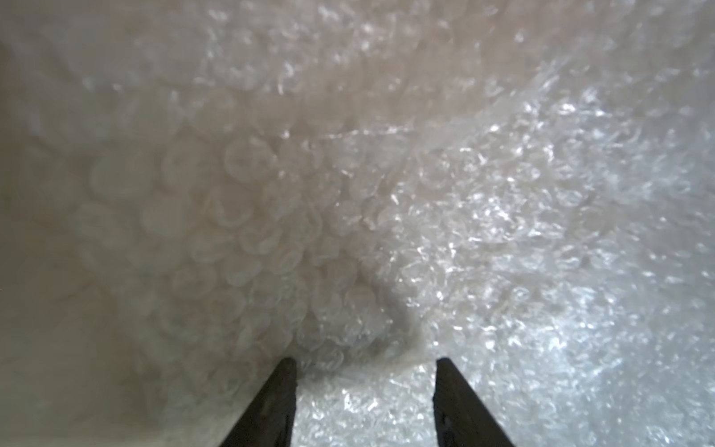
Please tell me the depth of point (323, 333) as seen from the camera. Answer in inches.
3.9 inches
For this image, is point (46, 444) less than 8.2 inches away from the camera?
yep
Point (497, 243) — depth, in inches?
4.1 inches
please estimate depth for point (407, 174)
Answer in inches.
3.6 inches
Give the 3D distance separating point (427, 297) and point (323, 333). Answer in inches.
1.4 inches
